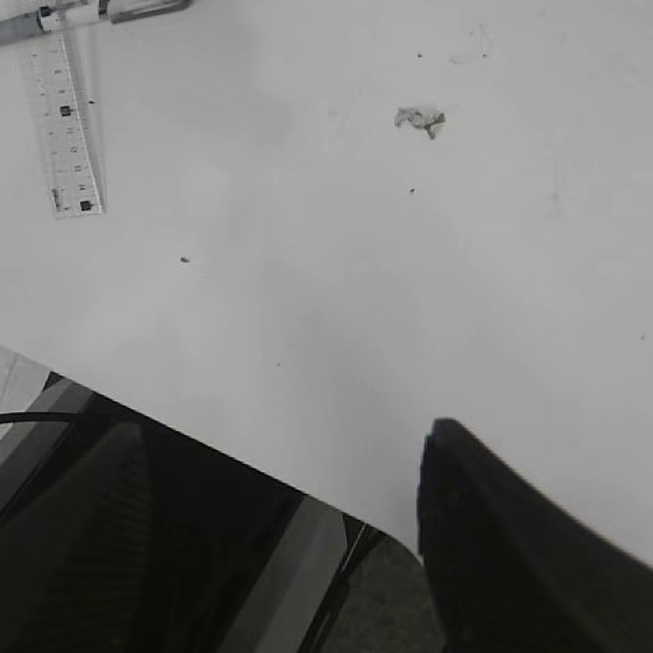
gripper-frame vertical shift to the paper scrap at column 419, row 121 (inches): up 0.6
the paper scrap at column 419, row 121 lateral offset from the gripper axis (inches): right 2.9
jaw tips to the paper scrap at column 419, row 121 forward along the gripper's pointing direction (inches): 9.4
